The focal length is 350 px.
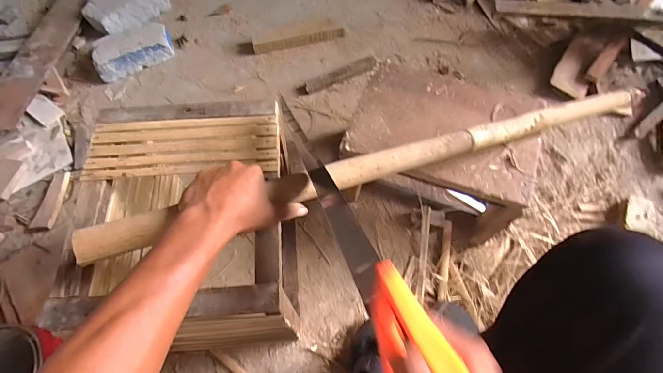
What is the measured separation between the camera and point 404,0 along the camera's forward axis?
1093 millimetres

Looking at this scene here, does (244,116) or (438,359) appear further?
(244,116)

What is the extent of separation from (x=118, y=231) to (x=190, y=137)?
0.187m

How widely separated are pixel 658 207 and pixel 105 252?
3.453ft

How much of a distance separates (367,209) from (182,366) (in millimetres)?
479

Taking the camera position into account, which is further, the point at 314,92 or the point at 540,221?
the point at 314,92

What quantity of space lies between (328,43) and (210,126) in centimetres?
61.9

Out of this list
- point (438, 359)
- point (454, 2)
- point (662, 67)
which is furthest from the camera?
point (454, 2)

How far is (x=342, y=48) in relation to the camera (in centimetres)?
101.7

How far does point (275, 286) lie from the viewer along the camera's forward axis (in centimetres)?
41.5

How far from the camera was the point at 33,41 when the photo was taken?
1.039 m

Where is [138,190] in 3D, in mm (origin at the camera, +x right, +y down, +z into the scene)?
(-305, 6, 559)

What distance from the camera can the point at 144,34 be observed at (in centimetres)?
100.2

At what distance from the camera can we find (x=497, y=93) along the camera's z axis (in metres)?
0.647

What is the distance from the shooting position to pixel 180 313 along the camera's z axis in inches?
11.38

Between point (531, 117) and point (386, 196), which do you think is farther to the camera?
point (386, 196)

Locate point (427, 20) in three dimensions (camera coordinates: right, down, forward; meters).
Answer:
(0.285, -0.494, 1.050)

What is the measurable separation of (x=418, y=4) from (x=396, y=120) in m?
0.646

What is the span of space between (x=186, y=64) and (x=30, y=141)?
17.44 inches

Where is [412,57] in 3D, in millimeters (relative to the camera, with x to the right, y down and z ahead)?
(225, -358, 986)

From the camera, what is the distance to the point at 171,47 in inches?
40.67

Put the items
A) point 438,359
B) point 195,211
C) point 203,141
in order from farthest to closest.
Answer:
point 203,141, point 195,211, point 438,359

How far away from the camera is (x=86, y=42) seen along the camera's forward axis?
108.8 centimetres
